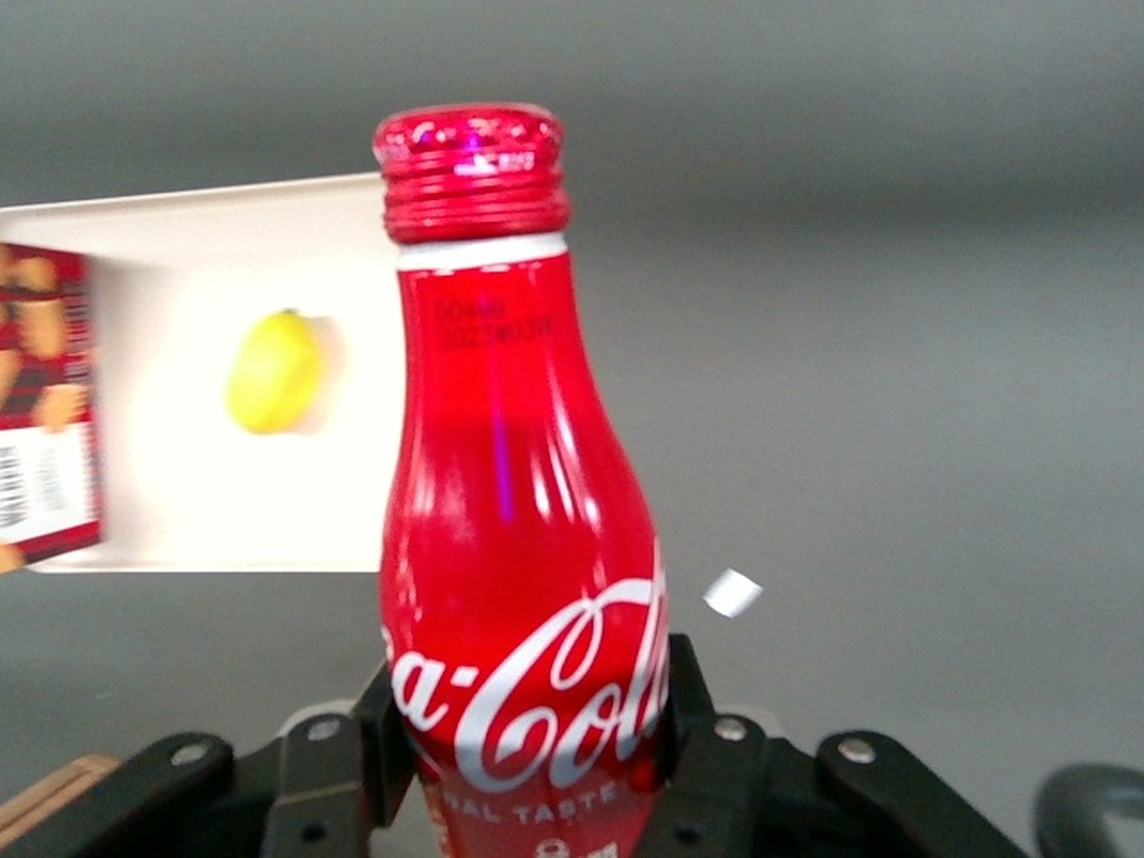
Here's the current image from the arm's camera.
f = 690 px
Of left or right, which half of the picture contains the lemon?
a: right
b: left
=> b
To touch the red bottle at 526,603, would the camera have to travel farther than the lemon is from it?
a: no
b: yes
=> a
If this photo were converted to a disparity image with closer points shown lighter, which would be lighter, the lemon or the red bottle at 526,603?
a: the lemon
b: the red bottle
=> b
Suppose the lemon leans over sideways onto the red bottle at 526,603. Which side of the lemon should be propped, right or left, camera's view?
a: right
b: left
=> a
